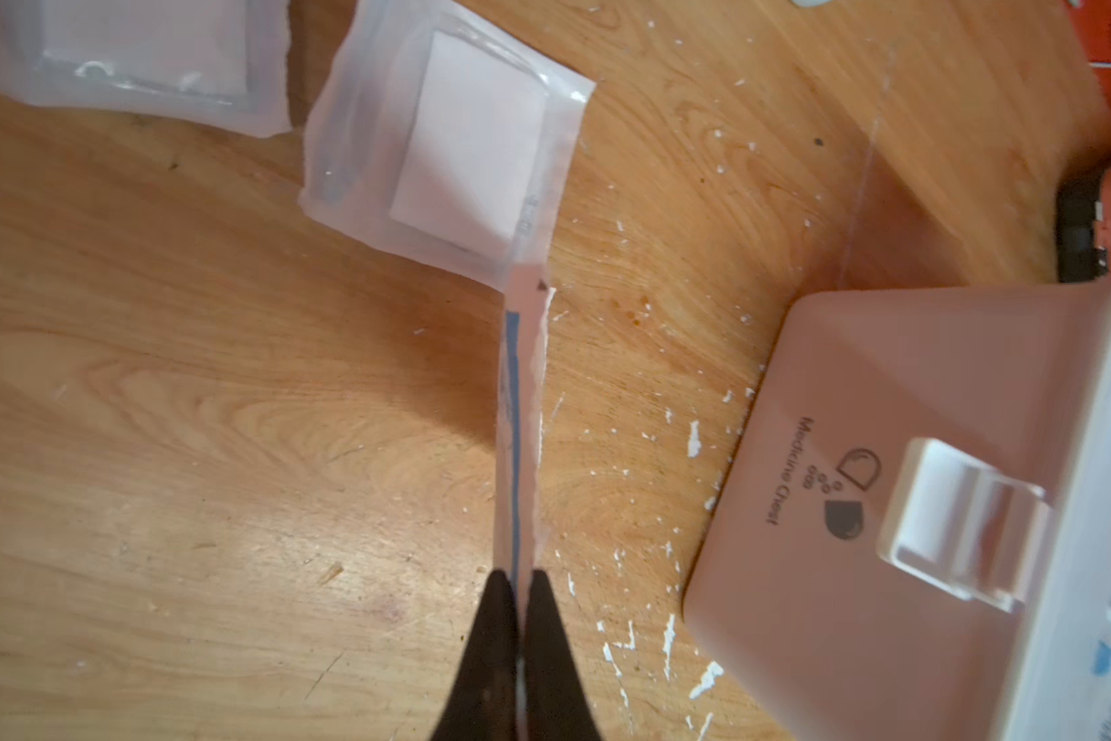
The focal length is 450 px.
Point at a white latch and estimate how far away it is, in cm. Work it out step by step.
Location: (964, 525)
Opposite edges: (936, 586), (991, 466)
Span in the image = √((991 - 936)² + (586 - 466)²) = 132 px
Real span ≈ 4.5 cm
Depth = focal length × real span / span in the image = 450 × 4.5 / 132 = 15.3 cm
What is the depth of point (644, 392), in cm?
23.5
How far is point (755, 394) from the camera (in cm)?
27.1
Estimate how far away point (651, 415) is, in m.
0.239
